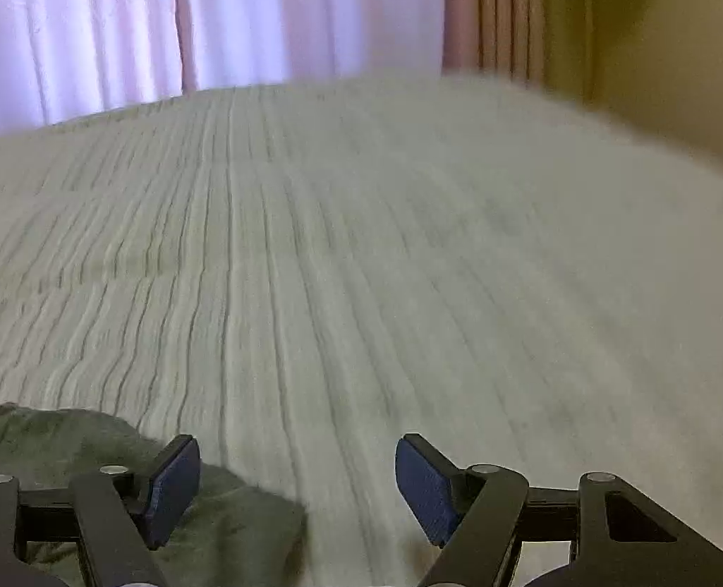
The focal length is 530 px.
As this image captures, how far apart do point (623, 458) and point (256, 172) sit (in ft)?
1.43

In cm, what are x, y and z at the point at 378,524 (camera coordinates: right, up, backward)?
(0.8, -8.4, -17.9)

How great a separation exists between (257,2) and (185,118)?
0.78 m

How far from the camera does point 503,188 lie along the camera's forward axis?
0.47 m

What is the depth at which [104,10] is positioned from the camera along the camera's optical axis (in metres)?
1.24

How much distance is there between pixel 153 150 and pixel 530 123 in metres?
0.53

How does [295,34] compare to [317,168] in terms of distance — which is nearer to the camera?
[317,168]

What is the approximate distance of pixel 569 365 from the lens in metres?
0.26

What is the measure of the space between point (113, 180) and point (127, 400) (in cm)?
39.3

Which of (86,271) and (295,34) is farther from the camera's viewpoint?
(295,34)

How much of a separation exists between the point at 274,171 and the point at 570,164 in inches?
12.82

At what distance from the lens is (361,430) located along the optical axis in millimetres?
222

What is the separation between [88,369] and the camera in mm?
255

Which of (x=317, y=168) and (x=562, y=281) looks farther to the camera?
(x=317, y=168)

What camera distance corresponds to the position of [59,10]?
1.20 meters

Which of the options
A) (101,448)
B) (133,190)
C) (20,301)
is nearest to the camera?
(101,448)

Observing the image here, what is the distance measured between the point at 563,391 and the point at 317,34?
4.747ft

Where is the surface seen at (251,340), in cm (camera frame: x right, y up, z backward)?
(-5.9, -2.5, -27.9)

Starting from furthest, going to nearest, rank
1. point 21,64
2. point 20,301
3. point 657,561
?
point 21,64 → point 20,301 → point 657,561

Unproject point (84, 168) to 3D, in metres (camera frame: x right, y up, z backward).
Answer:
(-0.343, 0.162, -0.586)

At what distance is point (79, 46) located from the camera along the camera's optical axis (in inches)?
49.89

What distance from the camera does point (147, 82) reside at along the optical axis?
1380 mm

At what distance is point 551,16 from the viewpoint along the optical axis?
1.47 meters
